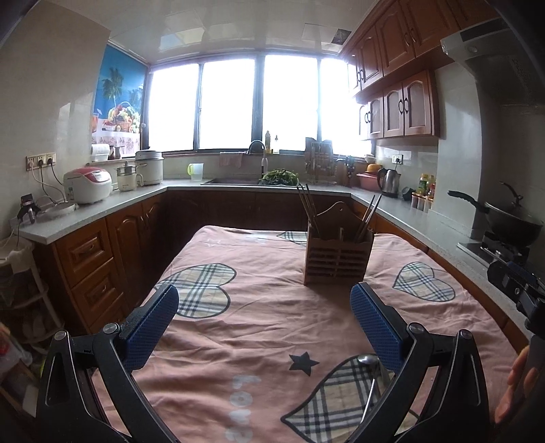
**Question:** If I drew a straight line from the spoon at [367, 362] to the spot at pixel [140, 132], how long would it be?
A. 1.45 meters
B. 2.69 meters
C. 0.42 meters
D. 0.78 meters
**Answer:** B.

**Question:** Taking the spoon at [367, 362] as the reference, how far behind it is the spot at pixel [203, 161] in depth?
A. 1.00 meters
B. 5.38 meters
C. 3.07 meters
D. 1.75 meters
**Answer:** D.

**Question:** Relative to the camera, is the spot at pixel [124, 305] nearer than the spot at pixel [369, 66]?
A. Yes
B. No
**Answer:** A.

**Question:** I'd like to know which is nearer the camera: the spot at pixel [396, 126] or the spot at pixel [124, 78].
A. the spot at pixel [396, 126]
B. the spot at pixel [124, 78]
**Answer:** A.

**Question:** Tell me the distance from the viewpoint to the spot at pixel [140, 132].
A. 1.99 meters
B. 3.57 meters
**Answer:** A.

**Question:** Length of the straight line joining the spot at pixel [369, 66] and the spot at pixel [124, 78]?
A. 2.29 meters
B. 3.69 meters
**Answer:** A.

